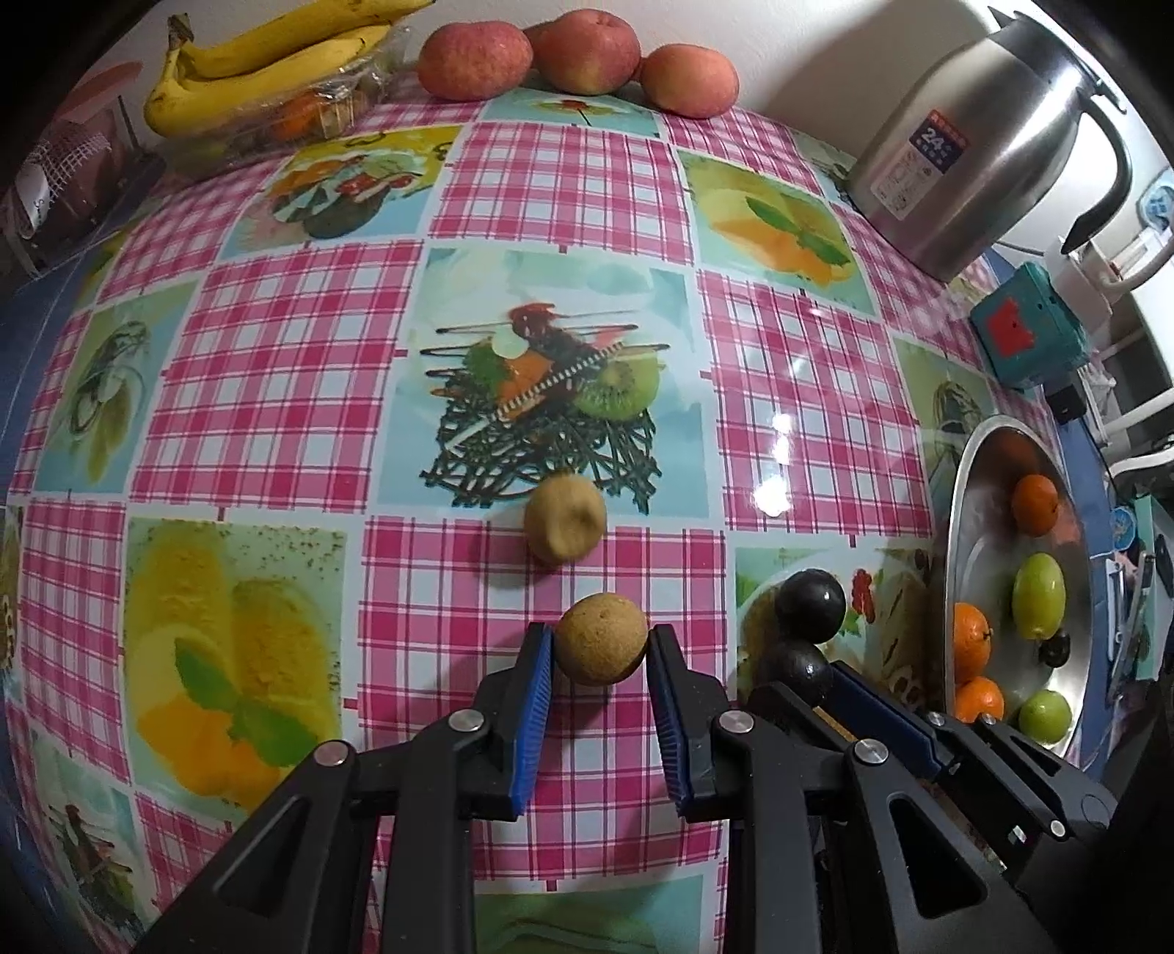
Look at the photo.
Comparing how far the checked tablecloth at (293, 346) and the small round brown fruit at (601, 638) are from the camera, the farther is the checked tablecloth.
